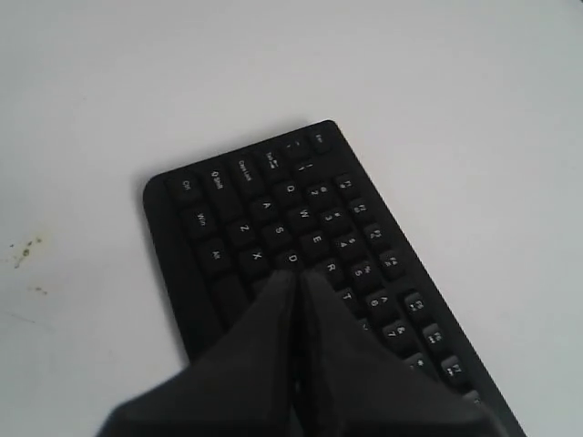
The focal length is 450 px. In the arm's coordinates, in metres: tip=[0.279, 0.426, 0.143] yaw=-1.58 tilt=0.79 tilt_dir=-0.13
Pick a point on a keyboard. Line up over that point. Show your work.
Keyboard: pixel (229, 209)
Spot straight below the gripper: (254, 367)
Gap right in the picture ≈ -0.021 m
Gap up in the picture ≈ 0.088 m
Picture right, in the arm's axes = (cos(yaw), sin(yaw)) = (cos(-1.58), sin(-1.58)) = (-0.009, -1.000)
Picture up, in the arm's axes = (-sin(yaw), cos(yaw)) = (1.000, -0.009)
Move = gap right × picture right + gap up × picture up = -0.021 × (-0.009, -1.000) + 0.088 × (1.000, -0.009) = (0.088, 0.020) m
Goal = tip + move = (0.279, 0.426) + (0.088, 0.020) = (0.367, 0.446) m
Distance to move = √(0.088² + 0.020²) = 0.090 m
Lined up before the move (within 0.02 m)? 0.090 ≥ 0.02, so no
